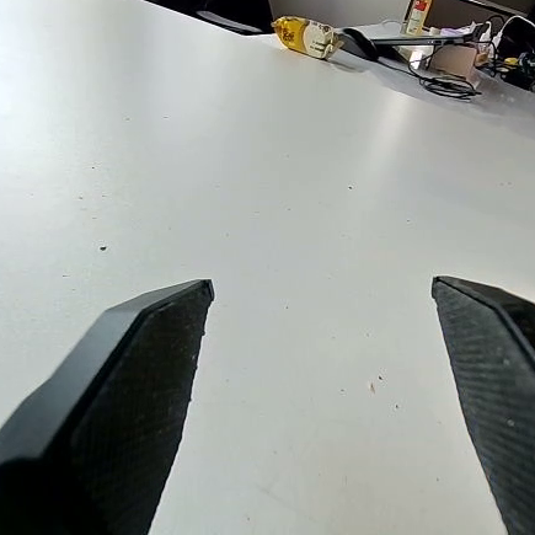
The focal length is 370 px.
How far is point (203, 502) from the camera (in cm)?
9.6
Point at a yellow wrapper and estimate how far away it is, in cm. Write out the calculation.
Location: (311, 37)
Edge pixels: (272, 25), (338, 47)
Span in pixels = √((338 − 272)² + (47 − 25)²) = 70 px
Physical span ≈ 10.6 cm
Distance = focal length × physical span ÷ span in pixels = 370 × 10.6 ÷ 70 = 56.0 cm
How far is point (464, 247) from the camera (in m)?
0.23
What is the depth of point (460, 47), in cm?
84.3
